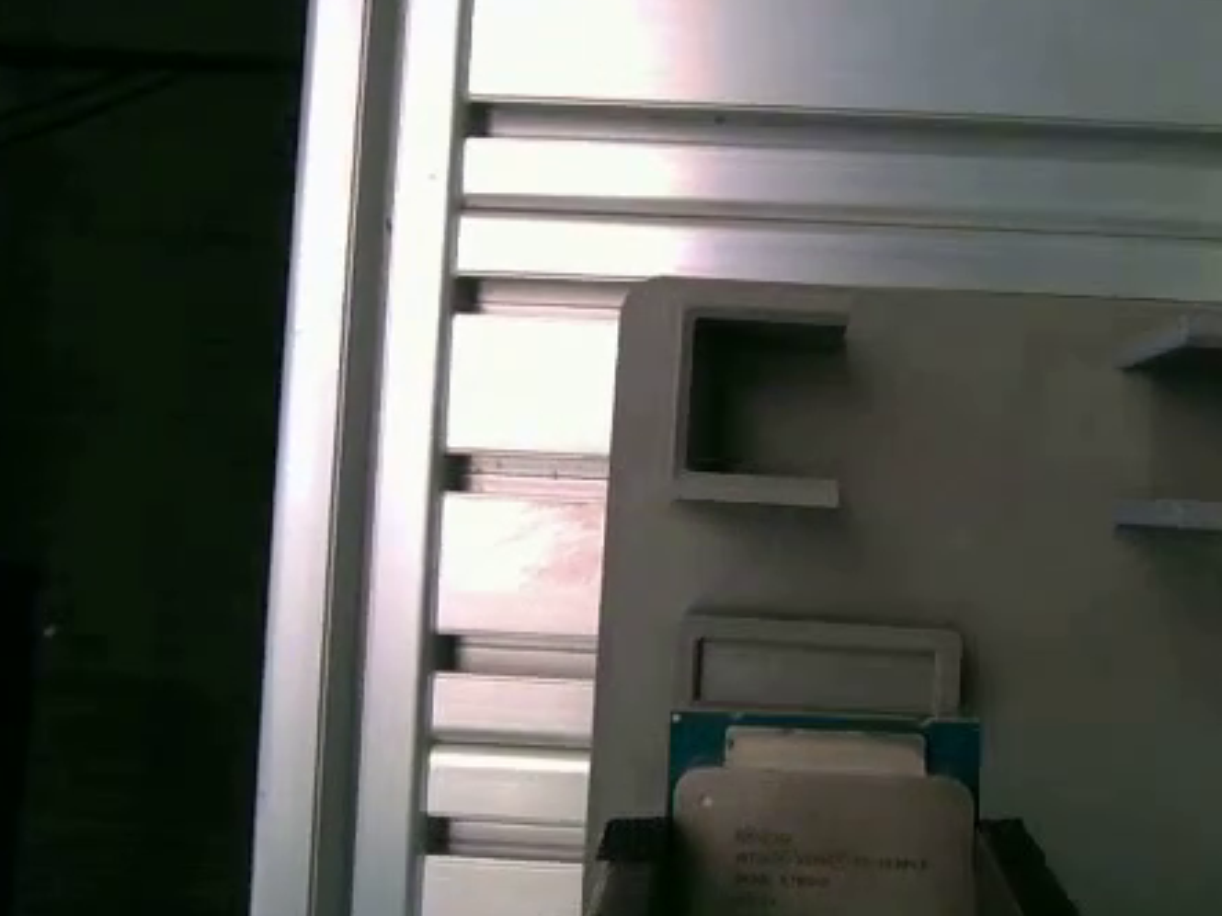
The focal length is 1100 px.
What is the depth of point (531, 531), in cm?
24.3
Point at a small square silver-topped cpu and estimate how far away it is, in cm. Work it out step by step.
Pixel: (828, 881)
Edge pixels: (687, 906), (971, 914)
Size in the image = sqrt((971 - 687)**2 + (914 - 906)**2) = 284 px
True size ~ 3.9 cm
Distance from the camera = focal length * true size / size in the image = 1100 * 3.9 / 284 = 15.1 cm
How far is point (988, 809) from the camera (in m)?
0.230
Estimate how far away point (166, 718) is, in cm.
106.7
